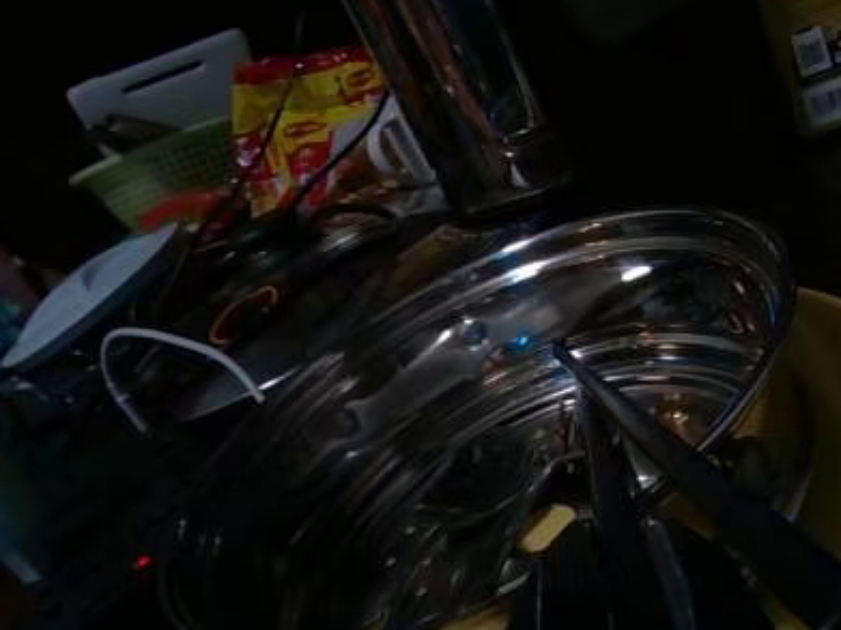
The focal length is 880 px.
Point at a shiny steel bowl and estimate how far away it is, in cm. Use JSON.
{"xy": [347, 514], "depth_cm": 24.1}
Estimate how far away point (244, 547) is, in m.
0.224
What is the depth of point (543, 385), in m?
0.246
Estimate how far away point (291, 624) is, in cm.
20.8
